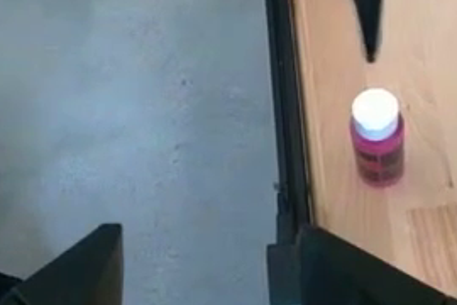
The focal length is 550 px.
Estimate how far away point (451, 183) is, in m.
0.398
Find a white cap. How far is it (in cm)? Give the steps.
Location: (374, 109)
Endpoints: (375, 88), (375, 139)
Span in pixels = 139 - 88 = 51 px
Real span ~ 3.1 cm
Depth = focal length * real span / span in pixels = 550 * 3.1 / 51 = 33.4 cm
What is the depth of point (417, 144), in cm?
41.8
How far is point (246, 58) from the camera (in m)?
1.512
